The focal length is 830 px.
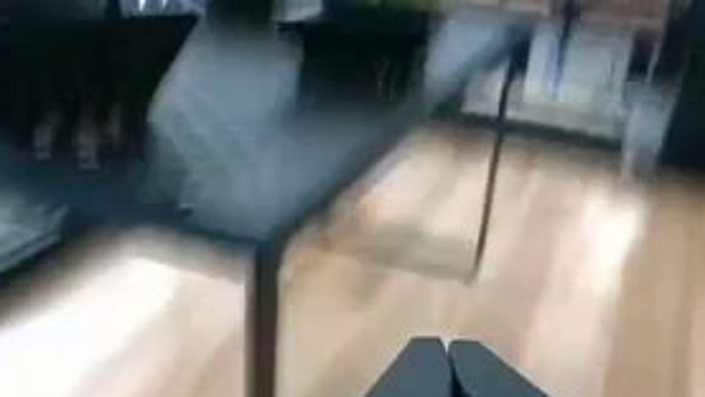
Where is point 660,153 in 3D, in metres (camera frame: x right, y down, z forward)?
(0.273, -0.039, 0.721)

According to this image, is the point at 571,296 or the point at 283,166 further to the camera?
the point at 571,296

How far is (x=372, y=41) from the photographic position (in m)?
0.327

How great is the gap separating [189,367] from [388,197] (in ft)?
0.837

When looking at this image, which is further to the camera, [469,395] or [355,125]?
[355,125]

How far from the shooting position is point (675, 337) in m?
0.458

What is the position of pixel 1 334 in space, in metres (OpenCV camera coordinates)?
(-0.176, 0.069, 0.417)

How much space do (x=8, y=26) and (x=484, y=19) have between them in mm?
287

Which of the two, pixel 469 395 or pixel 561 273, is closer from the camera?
pixel 469 395

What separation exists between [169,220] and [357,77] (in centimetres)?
14.2

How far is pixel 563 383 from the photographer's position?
41.0 cm

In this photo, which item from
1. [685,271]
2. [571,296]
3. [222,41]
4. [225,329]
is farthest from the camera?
[685,271]

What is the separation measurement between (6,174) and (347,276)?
294 millimetres

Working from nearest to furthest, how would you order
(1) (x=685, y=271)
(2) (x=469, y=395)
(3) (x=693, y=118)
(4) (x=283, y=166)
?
(2) (x=469, y=395) < (4) (x=283, y=166) < (1) (x=685, y=271) < (3) (x=693, y=118)

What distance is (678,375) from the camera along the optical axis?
0.422 meters

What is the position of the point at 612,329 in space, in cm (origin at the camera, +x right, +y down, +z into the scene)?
(14.8, 7.5, 46.2)

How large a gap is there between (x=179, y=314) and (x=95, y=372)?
0.064 meters

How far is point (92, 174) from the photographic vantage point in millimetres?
225

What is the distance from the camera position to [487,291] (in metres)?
0.494

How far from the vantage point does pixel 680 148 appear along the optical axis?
0.717m

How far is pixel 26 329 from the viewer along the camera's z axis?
42.3 cm

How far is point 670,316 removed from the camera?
0.479 meters

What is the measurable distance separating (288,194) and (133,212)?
0.131 ft
